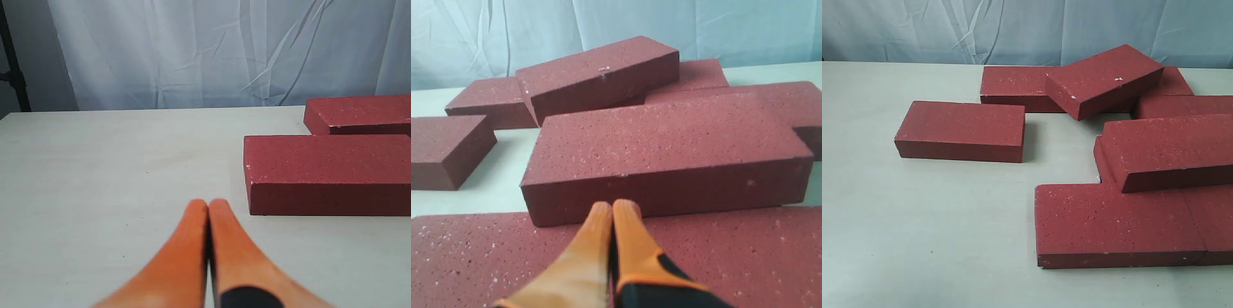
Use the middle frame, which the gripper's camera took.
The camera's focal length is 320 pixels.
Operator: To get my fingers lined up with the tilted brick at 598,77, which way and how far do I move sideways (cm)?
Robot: Left by 2.0 centimeters
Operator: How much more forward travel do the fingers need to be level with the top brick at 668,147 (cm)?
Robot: 16.0 centimeters
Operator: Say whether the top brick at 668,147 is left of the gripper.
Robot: No
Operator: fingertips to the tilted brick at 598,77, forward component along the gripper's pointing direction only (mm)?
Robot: 345 millimeters
